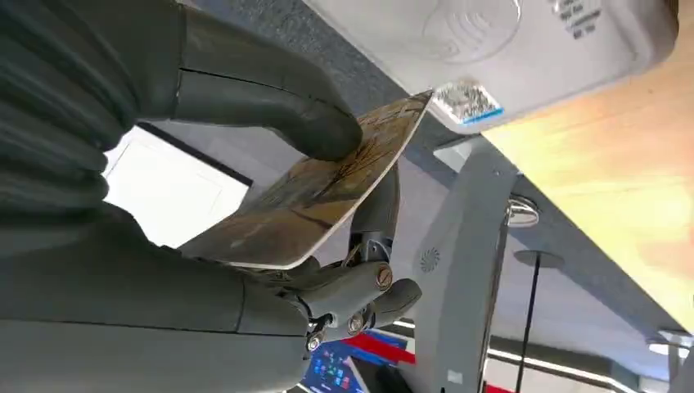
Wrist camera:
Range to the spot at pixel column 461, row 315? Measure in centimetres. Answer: About 118.1 cm
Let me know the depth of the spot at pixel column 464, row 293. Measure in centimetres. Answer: About 120.8 cm
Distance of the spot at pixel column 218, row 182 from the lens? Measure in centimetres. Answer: About 265.9 cm
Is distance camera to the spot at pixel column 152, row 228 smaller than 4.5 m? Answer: Yes
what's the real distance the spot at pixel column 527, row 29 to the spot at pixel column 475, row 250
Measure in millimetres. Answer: About 1254 mm
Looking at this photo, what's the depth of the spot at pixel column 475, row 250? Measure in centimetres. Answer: About 127.7 cm
